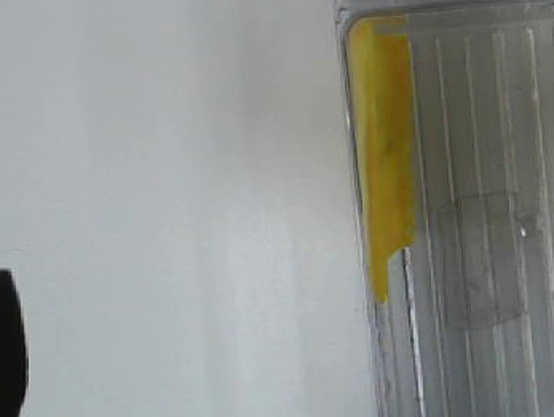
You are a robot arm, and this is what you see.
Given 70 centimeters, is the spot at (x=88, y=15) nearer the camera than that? Yes.
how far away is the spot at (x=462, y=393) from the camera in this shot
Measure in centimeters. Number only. 31.7
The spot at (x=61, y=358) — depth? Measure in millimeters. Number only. 330
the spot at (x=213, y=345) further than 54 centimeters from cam No.
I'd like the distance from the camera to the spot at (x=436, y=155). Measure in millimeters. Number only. 305
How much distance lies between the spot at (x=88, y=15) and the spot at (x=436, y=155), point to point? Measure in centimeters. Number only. 14.7
